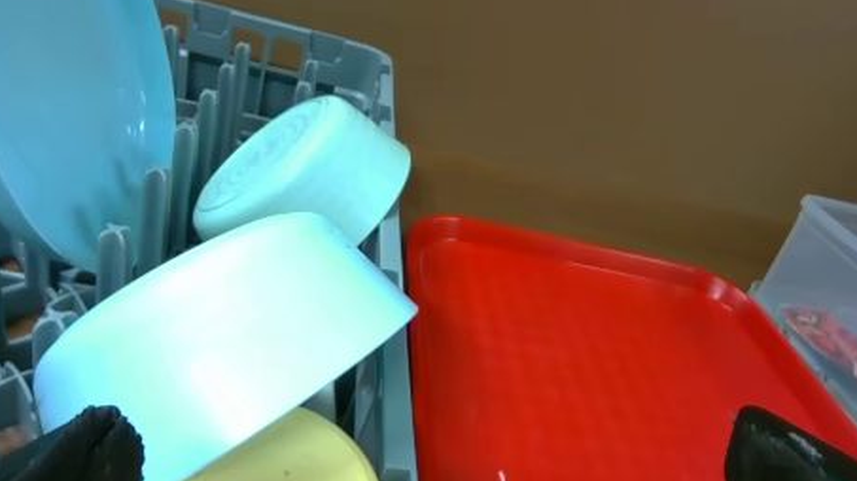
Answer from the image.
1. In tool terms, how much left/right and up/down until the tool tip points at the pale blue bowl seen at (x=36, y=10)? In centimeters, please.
Left: 17.4 centimetres, up: 3.8 centimetres
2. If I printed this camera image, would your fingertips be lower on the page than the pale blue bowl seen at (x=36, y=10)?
Yes
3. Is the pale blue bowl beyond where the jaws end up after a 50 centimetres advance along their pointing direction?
No
